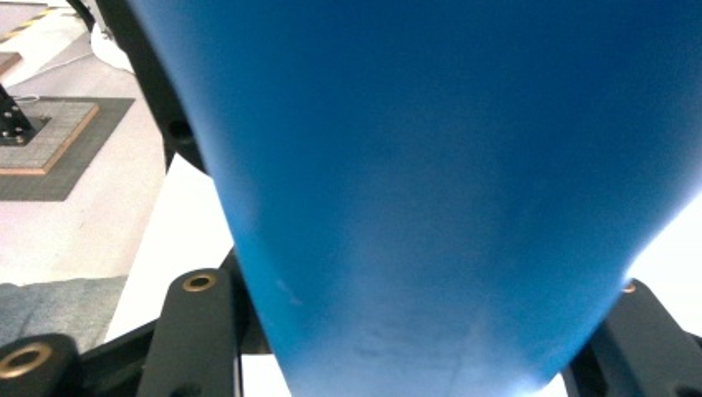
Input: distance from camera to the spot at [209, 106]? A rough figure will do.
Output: Roughly 39 mm.
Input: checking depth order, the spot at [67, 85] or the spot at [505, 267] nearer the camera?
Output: Looks like the spot at [505, 267].
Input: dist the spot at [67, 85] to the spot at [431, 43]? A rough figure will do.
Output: Roughly 2020 mm.
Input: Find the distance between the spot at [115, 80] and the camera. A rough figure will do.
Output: Close to 1607 mm.
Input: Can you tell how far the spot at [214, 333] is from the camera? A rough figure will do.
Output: Maybe 65 mm.
